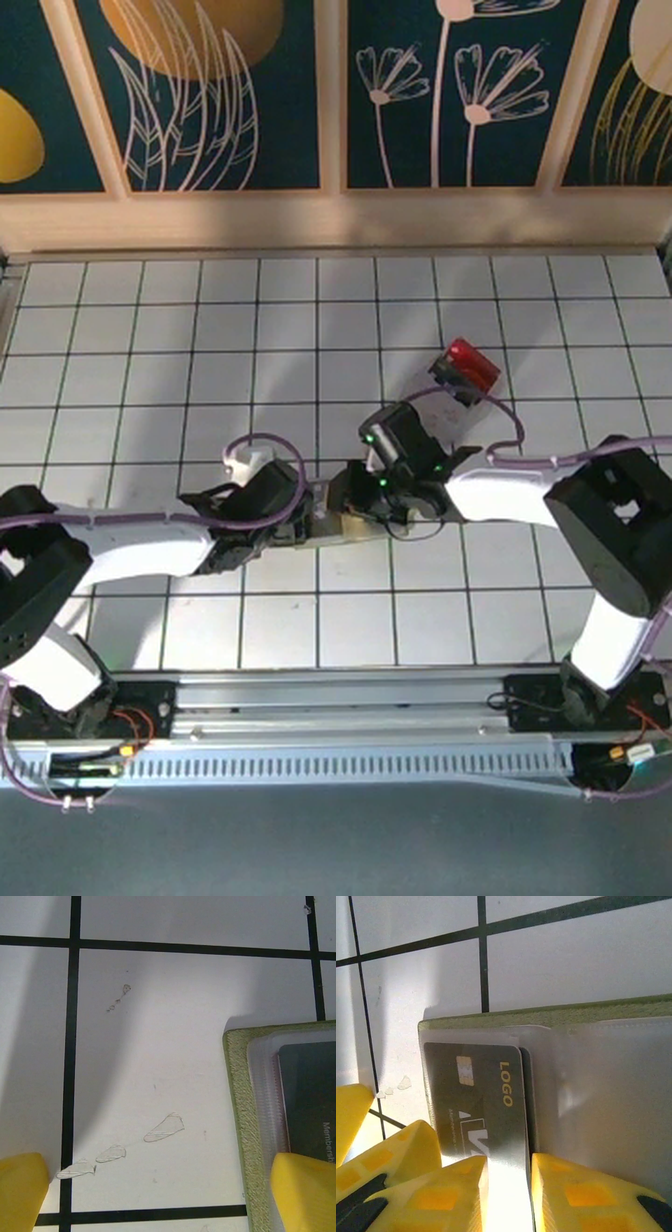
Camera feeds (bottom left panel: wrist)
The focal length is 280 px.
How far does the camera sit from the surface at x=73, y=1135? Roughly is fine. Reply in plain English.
The surface at x=73, y=1135 lies at roughly 0.10 m from the camera.

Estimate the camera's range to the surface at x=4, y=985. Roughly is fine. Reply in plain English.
Along the camera's viewing axis, the surface at x=4, y=985 is 0.10 m out.

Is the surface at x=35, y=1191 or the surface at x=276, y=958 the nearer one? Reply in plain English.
When the surface at x=35, y=1191 and the surface at x=276, y=958 are compared by distance to the camera, the closer is the surface at x=35, y=1191.

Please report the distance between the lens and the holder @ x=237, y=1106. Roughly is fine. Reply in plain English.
The distance between the camera and the holder @ x=237, y=1106 comes out to 0.10 m.

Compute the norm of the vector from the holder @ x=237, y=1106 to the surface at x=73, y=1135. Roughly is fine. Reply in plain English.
The distance of the holder @ x=237, y=1106 from the surface at x=73, y=1135 is about 0.06 m.

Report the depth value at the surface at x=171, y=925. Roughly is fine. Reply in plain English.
By my estimate, the surface at x=171, y=925 is 0.11 m from the camera.

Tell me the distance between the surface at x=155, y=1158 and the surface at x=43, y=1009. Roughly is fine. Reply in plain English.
The surface at x=43, y=1009 lies at a distance from the surface at x=155, y=1158 of about 0.07 m.

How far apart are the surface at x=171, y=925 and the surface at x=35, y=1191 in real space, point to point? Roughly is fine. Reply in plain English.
The direct distance between the surface at x=171, y=925 and the surface at x=35, y=1191 works out to 0.11 m.

